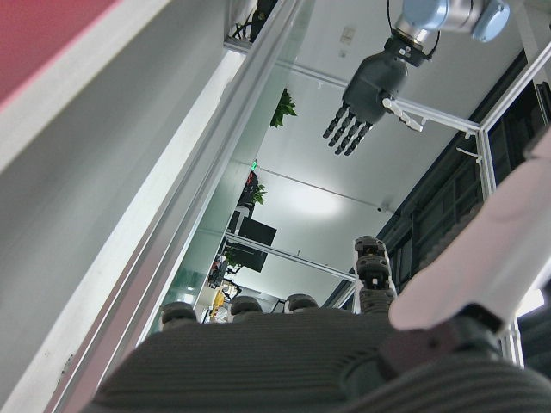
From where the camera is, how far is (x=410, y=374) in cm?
7.7

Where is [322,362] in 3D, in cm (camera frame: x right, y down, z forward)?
(1.1, 3.6, 9.3)

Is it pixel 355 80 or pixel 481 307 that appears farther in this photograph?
pixel 355 80

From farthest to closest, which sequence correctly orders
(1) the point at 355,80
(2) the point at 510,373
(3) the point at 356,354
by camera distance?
(1) the point at 355,80, (3) the point at 356,354, (2) the point at 510,373

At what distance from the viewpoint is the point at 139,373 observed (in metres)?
0.091

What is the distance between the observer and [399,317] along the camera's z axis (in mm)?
93

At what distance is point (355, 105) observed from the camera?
77.6 cm

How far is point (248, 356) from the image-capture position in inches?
3.71

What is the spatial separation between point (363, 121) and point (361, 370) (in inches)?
29.45

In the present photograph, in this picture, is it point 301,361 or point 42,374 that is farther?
point 42,374

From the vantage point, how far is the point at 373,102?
76.7cm

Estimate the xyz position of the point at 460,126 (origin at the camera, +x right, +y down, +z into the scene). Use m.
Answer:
(0.639, -0.288, 1.389)

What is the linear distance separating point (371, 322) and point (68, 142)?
521mm

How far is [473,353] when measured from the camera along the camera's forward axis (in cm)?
7.8

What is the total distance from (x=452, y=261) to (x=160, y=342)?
73 millimetres

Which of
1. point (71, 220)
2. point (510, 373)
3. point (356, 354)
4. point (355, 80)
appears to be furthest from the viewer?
point (355, 80)

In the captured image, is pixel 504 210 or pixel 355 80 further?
pixel 355 80

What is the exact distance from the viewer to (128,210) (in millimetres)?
796

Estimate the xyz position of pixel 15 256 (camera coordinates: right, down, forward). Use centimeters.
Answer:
(-31.7, 5.8, 48.4)

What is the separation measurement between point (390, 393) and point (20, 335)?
0.613 meters

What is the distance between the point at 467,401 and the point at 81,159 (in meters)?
0.590

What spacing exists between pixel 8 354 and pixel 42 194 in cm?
22.2

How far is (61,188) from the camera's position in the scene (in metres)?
0.538
